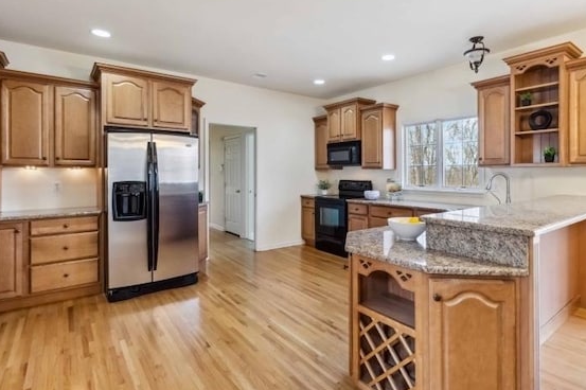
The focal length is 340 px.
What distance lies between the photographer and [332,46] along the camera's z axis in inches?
149

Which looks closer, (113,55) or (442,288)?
(442,288)

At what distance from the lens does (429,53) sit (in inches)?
155

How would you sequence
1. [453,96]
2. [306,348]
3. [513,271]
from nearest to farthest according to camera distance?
[513,271], [306,348], [453,96]

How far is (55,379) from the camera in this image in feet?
7.43

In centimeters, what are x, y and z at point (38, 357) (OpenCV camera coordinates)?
(-182, 117, 254)

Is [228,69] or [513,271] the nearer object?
[513,271]

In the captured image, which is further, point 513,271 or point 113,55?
point 113,55

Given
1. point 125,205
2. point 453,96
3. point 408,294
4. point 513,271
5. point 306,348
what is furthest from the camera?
point 453,96

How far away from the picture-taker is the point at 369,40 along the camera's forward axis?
361cm

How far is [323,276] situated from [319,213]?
5.28 feet

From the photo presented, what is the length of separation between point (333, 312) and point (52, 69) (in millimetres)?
4095

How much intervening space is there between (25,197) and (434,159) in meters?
5.04

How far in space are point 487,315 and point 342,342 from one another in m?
1.33

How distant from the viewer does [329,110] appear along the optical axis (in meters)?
5.75

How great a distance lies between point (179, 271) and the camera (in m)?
4.05

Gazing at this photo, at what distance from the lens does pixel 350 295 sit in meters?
2.06

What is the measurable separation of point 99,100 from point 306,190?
3.56m

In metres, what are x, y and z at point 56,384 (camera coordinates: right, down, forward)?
(-1.48, 1.19, 2.22)

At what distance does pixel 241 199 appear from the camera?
23.1 ft

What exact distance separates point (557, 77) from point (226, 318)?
3.92m

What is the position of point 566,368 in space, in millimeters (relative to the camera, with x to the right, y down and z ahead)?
(1870, 1185, 2238)

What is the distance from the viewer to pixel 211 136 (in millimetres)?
7926
